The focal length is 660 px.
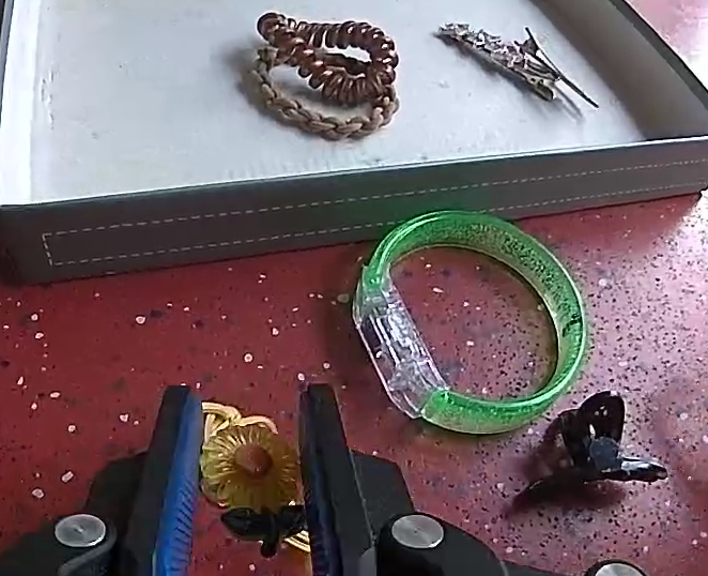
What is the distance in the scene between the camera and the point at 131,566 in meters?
0.069

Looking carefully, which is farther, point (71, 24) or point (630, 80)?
point (630, 80)

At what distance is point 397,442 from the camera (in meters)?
0.185

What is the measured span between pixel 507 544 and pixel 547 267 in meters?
0.092

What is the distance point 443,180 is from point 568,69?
5.82 inches

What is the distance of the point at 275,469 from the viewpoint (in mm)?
119

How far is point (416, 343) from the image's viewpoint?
0.611ft

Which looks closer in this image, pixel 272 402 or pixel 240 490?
pixel 240 490

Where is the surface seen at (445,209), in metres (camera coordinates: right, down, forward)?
(0.031, -0.026, 0.220)

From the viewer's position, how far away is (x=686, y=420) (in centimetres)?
20.6

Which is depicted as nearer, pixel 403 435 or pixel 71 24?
pixel 403 435

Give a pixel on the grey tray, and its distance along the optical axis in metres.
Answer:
(351, 233), 0.216 metres

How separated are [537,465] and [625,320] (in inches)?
2.74

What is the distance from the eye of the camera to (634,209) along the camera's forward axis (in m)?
0.261

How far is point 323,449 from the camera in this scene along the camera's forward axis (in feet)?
0.309

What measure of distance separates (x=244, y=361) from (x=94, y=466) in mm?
53

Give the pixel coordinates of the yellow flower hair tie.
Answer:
(245, 465)

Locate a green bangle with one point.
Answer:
(565, 305)

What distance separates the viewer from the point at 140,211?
0.176m

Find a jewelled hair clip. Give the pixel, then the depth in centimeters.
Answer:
[510, 60], 28.7 centimeters

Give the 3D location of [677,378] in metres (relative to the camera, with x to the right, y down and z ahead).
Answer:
(0.116, 0.033, 0.215)
